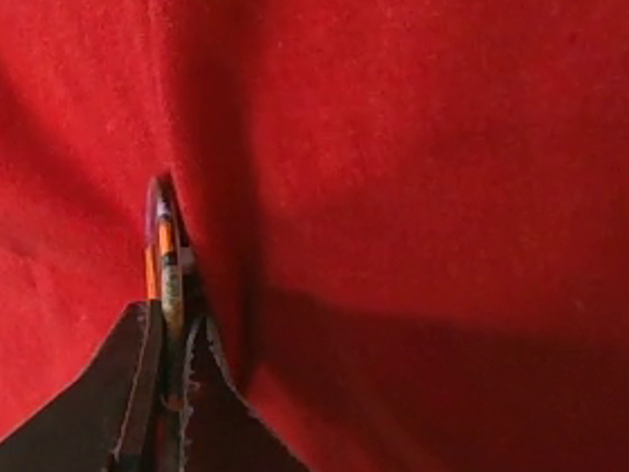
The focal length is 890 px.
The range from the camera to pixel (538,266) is 4.1 inches.
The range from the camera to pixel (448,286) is 4.5 inches.
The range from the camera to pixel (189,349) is 4.7 inches.
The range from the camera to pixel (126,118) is 6.4 inches.
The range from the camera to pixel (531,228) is 4.0 inches.
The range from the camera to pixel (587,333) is 4.0 inches.
